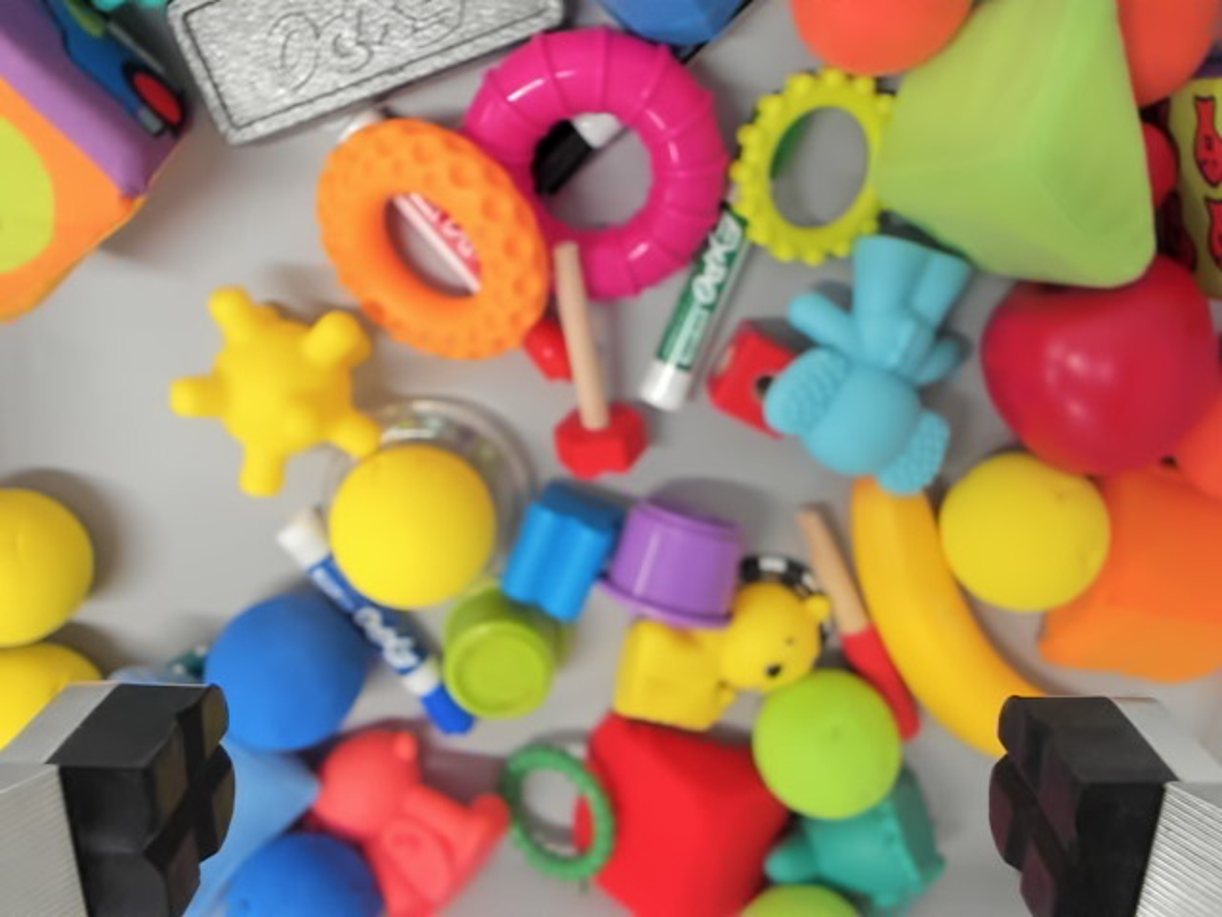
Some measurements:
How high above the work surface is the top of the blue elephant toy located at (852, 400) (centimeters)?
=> 4.3 centimeters
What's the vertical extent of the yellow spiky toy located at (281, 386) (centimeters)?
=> 5.9 centimeters
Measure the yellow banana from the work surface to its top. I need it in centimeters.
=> 4.1 centimeters
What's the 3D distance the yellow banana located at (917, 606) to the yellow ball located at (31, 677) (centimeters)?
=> 34.8 centimeters
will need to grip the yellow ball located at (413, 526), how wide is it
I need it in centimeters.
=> 6.0 centimeters
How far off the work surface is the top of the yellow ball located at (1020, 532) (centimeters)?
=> 5.6 centimeters
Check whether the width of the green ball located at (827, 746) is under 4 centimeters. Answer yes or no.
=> no
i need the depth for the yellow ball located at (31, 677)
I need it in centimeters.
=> 37.9 centimeters
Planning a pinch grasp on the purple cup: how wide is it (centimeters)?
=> 4.9 centimeters
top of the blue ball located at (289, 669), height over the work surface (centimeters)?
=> 5.7 centimeters
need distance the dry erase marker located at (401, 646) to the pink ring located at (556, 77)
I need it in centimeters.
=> 23.8 centimeters
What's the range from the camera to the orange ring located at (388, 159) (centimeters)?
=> 32.1 centimeters
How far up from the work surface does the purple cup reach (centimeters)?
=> 5.4 centimeters
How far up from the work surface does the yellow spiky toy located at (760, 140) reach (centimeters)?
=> 2.8 centimeters
